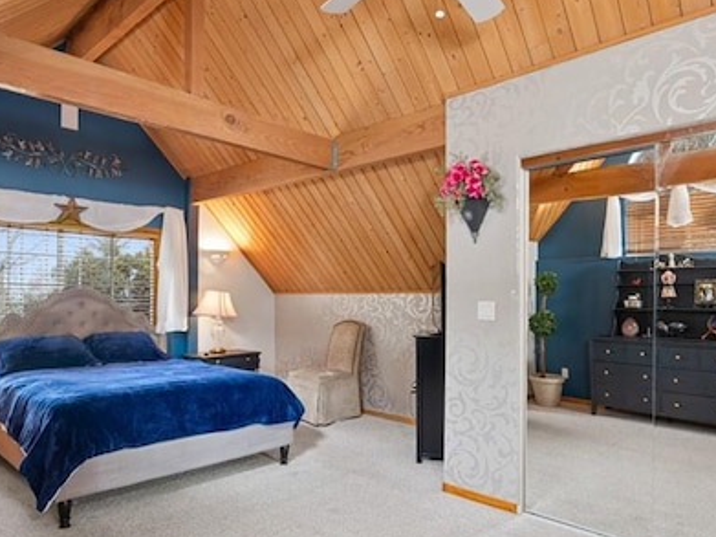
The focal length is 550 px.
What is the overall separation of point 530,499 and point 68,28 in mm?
5316

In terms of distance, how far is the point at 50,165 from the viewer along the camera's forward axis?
5336 mm

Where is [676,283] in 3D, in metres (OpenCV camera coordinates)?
(1.76, 0.09, 2.99)

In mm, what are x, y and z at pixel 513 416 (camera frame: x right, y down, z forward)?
(926, 884, 3185)

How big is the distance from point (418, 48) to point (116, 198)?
366 centimetres

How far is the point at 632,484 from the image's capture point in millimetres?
3217

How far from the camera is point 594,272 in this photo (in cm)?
325

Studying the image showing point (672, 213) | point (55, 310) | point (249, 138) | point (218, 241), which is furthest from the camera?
point (218, 241)

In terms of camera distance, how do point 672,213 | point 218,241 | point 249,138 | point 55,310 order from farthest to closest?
point 218,241 > point 55,310 > point 249,138 > point 672,213

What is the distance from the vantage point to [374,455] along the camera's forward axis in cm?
429

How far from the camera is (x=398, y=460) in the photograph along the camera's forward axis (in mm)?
4137

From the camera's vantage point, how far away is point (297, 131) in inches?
168

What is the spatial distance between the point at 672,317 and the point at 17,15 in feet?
15.0

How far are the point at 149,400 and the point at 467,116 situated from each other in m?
2.67

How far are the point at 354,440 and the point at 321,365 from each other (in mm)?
1675

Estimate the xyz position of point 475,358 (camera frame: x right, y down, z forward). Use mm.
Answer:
(740, 569, 3407)

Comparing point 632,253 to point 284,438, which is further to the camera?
point 284,438

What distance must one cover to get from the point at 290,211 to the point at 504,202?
2.88 metres

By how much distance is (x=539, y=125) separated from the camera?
3181 millimetres

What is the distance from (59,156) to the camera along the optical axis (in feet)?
17.7

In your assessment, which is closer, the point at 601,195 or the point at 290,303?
the point at 601,195

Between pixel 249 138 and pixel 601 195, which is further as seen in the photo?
pixel 249 138

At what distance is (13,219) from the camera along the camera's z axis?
5010mm
